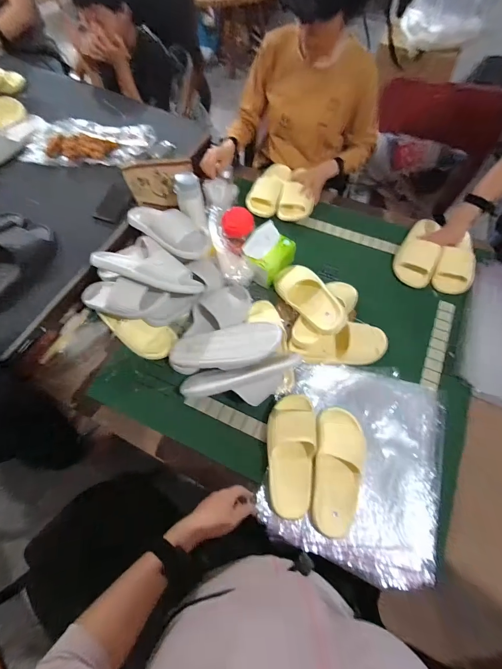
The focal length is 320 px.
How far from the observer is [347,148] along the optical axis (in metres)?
1.052

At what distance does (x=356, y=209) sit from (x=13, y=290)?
944 millimetres

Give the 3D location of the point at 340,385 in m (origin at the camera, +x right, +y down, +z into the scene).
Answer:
(0.210, 0.121, 0.741)

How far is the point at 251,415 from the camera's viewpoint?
2.402ft

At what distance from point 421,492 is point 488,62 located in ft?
7.043

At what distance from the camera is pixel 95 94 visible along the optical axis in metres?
1.055

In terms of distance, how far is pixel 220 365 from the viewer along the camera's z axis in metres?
0.733

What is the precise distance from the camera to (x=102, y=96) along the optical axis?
41.55 inches

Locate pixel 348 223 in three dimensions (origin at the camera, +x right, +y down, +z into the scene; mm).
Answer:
(291, -329, 939)

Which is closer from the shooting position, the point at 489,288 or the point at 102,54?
the point at 489,288

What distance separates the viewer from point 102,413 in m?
0.761

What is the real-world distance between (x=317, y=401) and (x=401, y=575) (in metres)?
0.351

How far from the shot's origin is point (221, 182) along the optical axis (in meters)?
0.968

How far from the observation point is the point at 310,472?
2.148 feet

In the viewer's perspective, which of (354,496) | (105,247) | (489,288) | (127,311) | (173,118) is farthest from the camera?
(173,118)

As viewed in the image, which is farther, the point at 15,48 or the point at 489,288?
the point at 15,48

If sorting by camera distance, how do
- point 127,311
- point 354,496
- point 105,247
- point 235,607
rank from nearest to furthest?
point 235,607, point 354,496, point 127,311, point 105,247

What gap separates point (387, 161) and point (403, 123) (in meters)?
0.116

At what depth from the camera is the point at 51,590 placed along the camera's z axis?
760mm

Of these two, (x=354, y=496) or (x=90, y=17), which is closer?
(x=354, y=496)

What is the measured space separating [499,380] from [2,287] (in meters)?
1.356

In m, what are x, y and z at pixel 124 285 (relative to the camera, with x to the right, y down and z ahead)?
(-0.297, -0.115, 0.743)

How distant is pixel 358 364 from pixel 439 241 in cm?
43.6
